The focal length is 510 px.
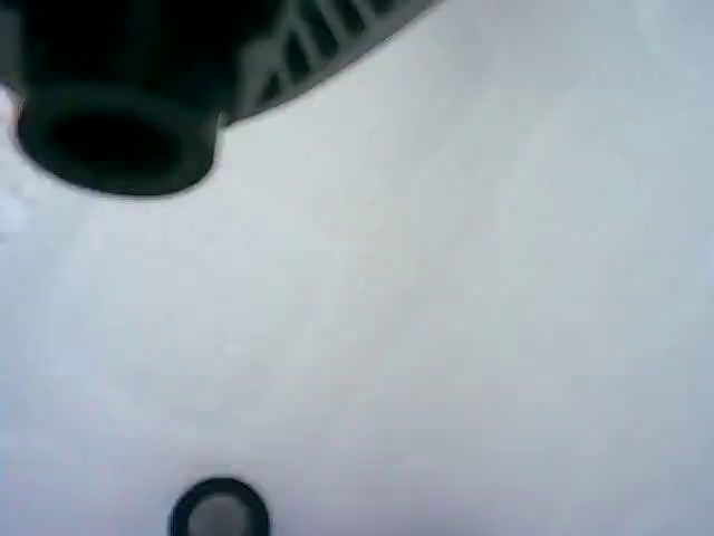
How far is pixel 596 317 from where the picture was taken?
0.884 ft

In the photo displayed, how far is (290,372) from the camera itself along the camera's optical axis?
0.889 feet

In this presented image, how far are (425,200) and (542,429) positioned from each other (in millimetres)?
139

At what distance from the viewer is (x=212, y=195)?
0.261 metres

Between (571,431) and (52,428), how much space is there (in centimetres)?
27.9

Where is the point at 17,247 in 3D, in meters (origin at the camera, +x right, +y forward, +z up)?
(-0.172, 0.263, 0.007)

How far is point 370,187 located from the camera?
0.261 m

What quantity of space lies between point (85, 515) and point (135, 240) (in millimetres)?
154

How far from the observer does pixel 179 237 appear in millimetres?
263

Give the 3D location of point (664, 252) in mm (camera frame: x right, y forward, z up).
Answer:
(164, 266, 4)

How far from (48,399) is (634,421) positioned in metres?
0.315

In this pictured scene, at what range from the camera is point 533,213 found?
0.263 meters

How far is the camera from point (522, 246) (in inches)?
10.43

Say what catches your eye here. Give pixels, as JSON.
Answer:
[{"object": "black sleeve", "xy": [112, 134]}]

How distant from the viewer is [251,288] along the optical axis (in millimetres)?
266
